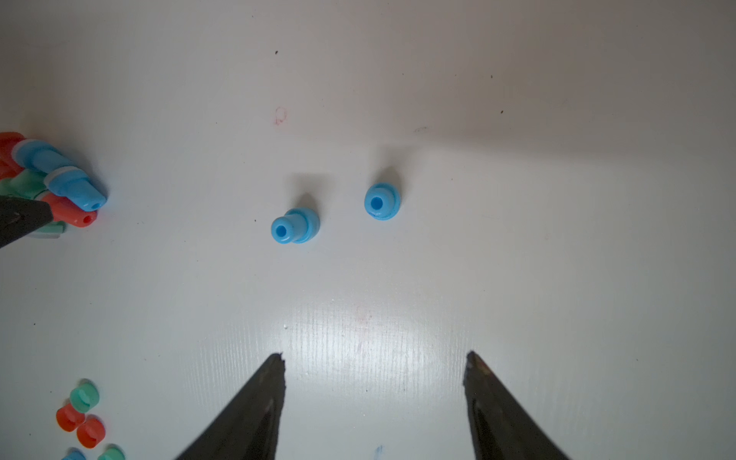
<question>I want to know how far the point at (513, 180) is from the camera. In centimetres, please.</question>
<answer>Approximately 18.5 centimetres</answer>
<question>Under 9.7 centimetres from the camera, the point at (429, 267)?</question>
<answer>No</answer>
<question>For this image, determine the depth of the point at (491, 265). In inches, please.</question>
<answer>Approximately 7.6 inches</answer>
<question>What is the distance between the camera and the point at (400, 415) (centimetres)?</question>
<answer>Approximately 22.1 centimetres</answer>
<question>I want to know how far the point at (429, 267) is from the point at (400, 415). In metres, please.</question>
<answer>Approximately 0.124 metres</answer>
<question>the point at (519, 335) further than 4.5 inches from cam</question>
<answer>Yes</answer>
